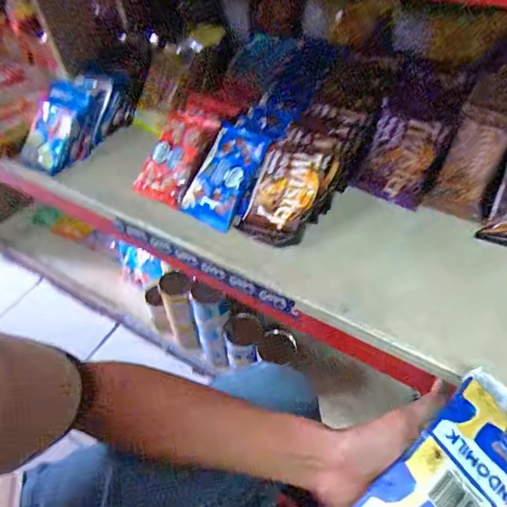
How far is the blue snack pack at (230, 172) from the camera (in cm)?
59.7
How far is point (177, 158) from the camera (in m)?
0.62
